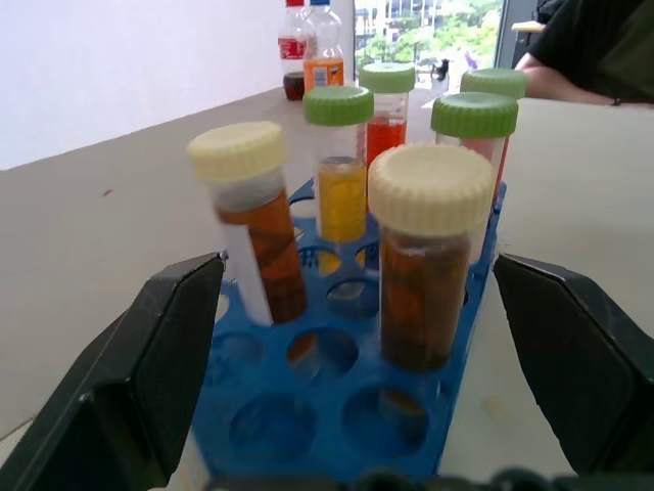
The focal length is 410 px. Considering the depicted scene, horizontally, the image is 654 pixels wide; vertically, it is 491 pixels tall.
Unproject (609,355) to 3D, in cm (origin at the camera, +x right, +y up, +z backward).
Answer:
(4.5, -1.7, -6.4)

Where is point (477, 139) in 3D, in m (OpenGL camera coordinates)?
(0.060, 0.043, -0.159)

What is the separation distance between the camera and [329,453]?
0.115 m

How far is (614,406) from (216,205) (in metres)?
0.121

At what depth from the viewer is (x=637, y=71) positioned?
0.815 metres

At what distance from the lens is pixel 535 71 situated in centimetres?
86.5

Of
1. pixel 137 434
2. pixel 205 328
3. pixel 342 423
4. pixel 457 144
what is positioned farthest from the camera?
pixel 457 144

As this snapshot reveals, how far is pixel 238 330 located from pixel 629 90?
1.005 meters

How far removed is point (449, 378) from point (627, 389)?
7.6 centimetres

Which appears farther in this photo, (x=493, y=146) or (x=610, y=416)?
(x=493, y=146)

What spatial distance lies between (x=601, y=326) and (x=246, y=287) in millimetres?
114

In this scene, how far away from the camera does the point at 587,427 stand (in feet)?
0.225

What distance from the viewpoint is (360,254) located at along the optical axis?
8.10 inches

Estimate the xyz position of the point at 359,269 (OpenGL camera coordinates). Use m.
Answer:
(0.015, -0.011, -0.191)

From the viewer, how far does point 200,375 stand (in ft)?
0.275

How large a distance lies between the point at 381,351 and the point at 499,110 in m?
0.101

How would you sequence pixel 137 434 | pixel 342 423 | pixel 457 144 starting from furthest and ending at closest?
1. pixel 457 144
2. pixel 342 423
3. pixel 137 434

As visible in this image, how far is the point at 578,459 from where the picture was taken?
7.1 centimetres

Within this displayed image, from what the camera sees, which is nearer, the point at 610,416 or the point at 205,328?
the point at 610,416

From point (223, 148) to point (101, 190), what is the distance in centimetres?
36.4

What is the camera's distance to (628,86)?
0.823 metres

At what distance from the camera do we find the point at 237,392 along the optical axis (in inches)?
5.36
